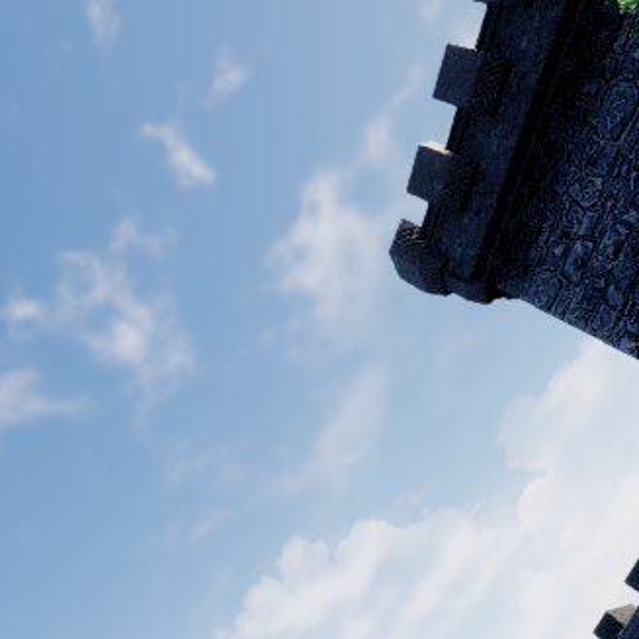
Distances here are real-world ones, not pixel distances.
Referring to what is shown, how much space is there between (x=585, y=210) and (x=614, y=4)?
14.9 ft

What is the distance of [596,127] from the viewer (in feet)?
48.7

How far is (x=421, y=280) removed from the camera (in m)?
18.6

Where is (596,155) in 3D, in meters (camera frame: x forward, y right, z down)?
(14.92, 6.69, -3.90)

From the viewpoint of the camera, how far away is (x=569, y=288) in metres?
15.8

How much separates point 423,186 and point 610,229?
5162 millimetres

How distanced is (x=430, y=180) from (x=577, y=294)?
5.01 m

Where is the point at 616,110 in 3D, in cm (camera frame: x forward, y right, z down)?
(1448, 693, -482)

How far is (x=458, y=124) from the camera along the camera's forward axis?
17182mm

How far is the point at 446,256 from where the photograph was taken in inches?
703

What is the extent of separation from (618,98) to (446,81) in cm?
434

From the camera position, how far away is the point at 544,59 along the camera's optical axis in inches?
593

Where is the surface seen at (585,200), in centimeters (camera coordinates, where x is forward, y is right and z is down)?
(1525, 658, -290)

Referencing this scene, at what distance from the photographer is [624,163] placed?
14.5 m

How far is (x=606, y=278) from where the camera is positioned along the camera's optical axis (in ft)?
49.4

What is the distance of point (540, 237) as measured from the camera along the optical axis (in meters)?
16.2

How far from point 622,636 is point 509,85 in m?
17.1

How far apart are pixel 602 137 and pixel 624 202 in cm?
162
